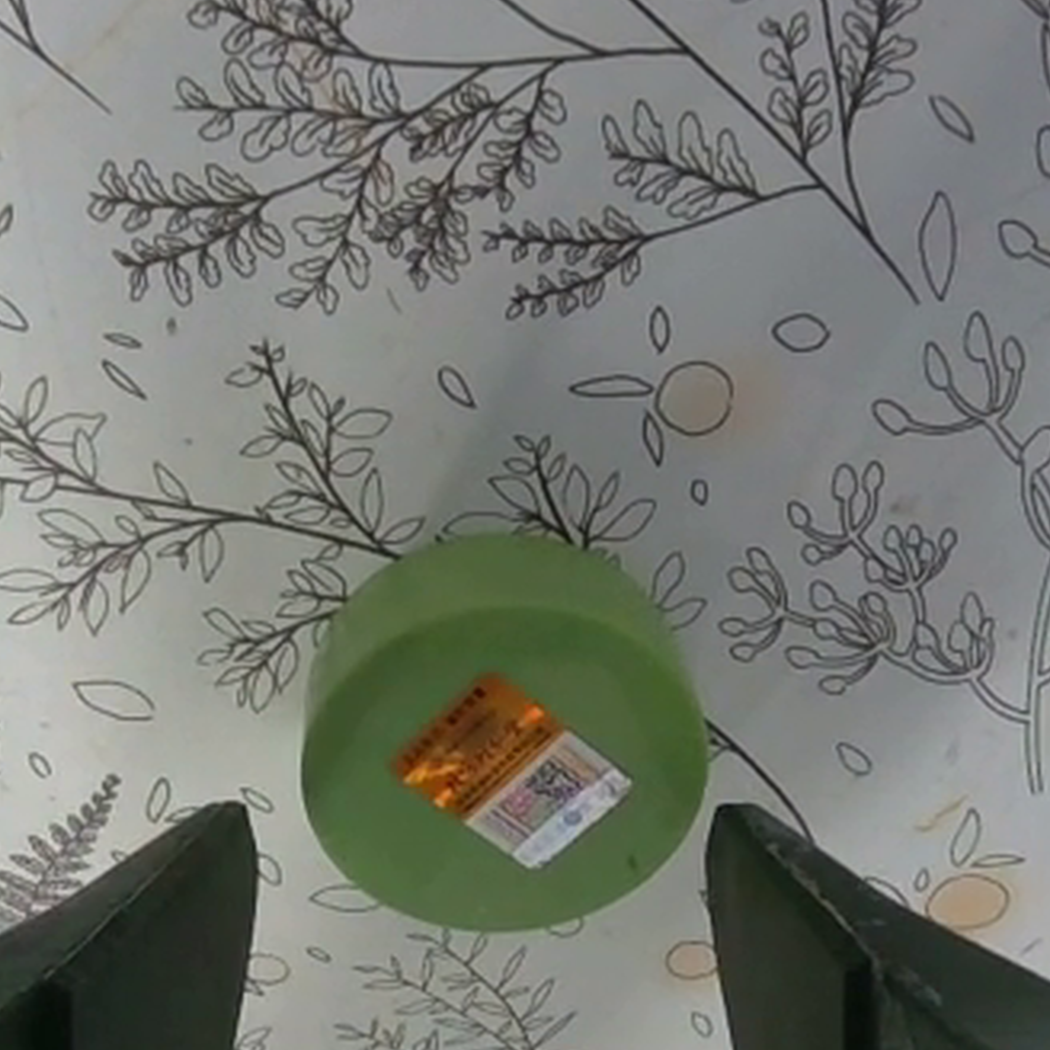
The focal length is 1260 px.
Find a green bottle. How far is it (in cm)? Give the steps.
Pixel: (507, 737)
Opposite edges: (305, 733), (705, 733)
Size in the image = 705 - 305 = 400 px
Real size ≈ 4.7 cm
Distance = focal length * real size / size in the image = 1260 * 4.7 / 400 = 14.8 cm
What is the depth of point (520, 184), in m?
0.13
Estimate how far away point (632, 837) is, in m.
0.16
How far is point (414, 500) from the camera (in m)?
0.15
